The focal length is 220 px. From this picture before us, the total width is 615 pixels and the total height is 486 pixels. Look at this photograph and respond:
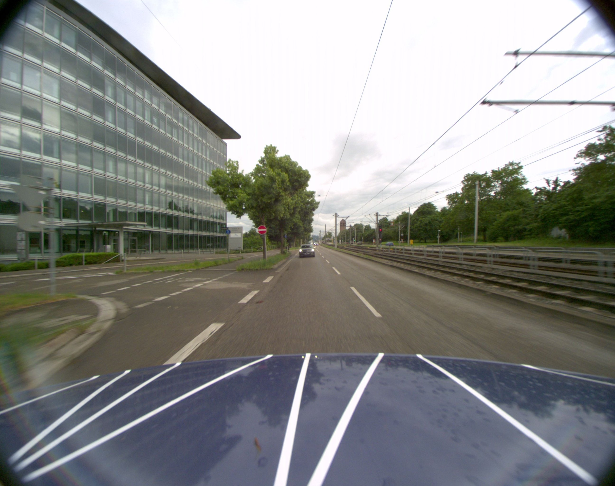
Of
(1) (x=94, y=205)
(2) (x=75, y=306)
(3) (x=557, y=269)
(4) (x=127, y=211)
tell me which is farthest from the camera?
(4) (x=127, y=211)

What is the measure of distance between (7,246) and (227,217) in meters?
38.8

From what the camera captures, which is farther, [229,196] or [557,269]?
[229,196]

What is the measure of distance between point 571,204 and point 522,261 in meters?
17.1

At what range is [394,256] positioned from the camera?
67.2 feet

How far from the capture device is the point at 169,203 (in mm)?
47125

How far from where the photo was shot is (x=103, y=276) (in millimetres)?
13640

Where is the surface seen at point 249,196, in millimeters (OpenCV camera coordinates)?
(-4041, -3389, 14842)

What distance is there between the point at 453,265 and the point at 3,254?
40.5 meters

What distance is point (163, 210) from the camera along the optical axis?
38.7m

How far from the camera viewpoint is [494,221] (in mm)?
35911

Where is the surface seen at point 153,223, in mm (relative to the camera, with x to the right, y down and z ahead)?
(-26329, -3643, 36733)

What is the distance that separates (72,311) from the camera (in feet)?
18.9

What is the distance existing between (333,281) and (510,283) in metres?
6.42

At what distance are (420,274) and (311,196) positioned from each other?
1914 centimetres

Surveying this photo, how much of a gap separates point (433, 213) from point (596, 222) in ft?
197

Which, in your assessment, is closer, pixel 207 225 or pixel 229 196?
pixel 229 196

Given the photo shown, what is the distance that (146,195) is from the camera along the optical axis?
3635cm

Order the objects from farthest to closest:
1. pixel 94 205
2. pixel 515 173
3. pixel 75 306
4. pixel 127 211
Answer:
1. pixel 515 173
2. pixel 127 211
3. pixel 94 205
4. pixel 75 306

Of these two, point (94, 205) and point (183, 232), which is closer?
point (94, 205)

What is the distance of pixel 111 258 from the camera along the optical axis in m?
21.0

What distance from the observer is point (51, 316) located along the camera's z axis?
17.2 ft

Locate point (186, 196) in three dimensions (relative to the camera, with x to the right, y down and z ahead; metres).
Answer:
(-25.01, -10.07, 44.34)
